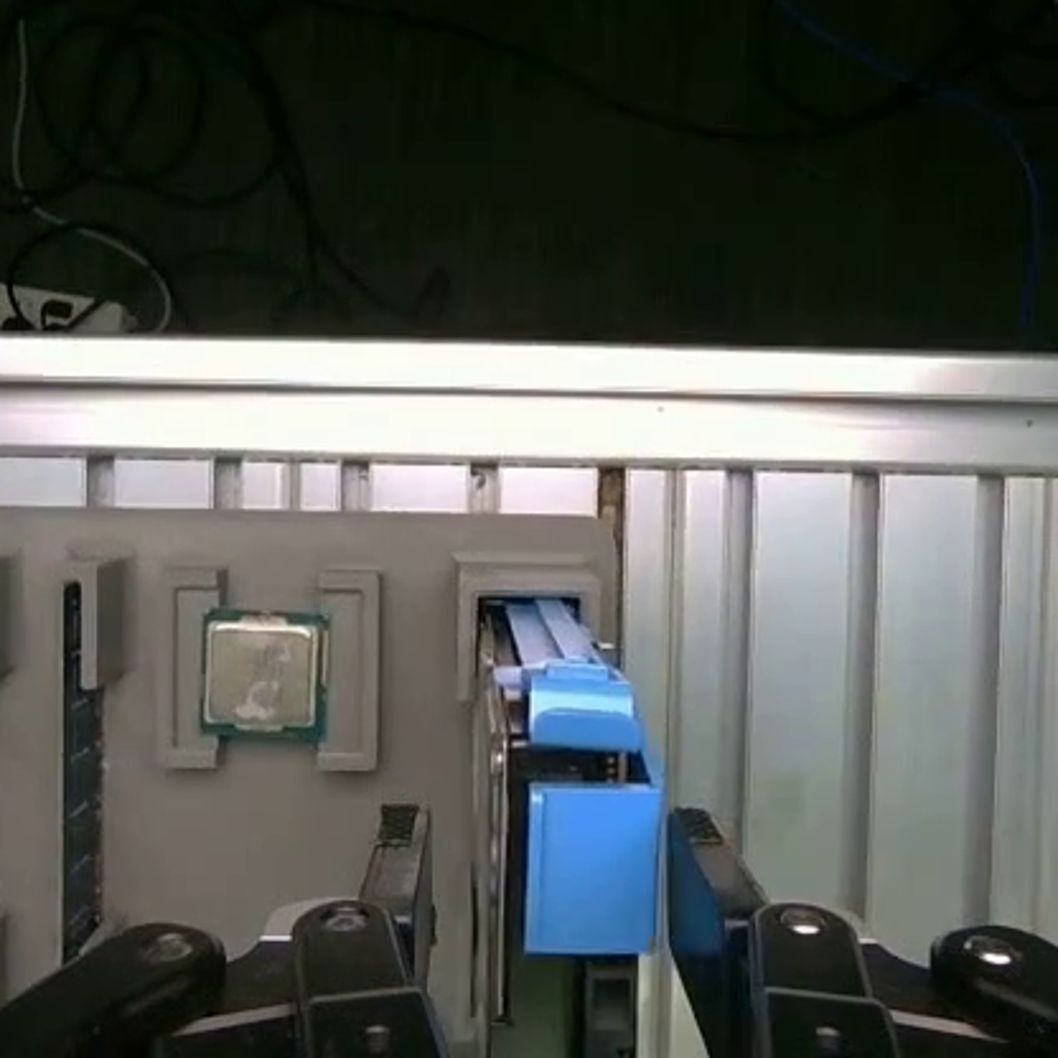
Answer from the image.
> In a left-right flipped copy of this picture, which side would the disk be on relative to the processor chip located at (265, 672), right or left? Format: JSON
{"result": "left"}
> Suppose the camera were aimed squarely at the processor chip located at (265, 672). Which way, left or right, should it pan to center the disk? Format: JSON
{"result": "right"}
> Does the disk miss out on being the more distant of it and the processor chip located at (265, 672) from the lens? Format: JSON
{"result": "yes"}
